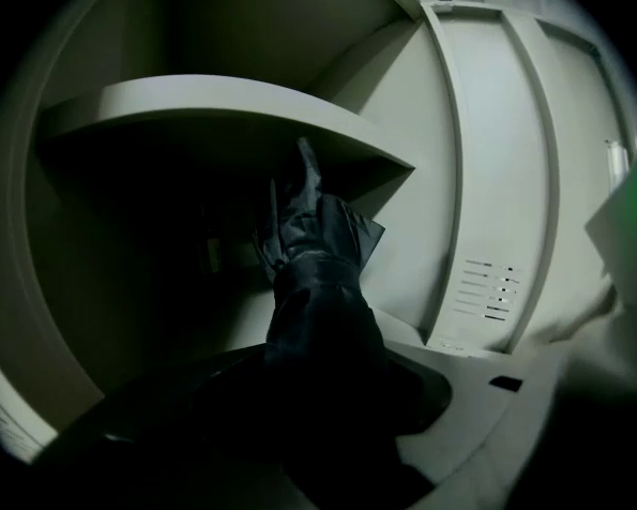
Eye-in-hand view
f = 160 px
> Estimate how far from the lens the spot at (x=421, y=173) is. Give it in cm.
Approx. 14.9 centimeters.
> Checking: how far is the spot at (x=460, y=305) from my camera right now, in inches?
Approx. 5.4 inches.
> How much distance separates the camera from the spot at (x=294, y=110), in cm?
Approx. 7.1 centimeters.
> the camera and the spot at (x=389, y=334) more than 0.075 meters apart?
Yes.
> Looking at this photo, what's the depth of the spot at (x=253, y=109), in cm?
Approx. 6.0 centimeters.
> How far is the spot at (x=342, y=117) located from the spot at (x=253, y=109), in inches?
Approx. 2.3 inches.
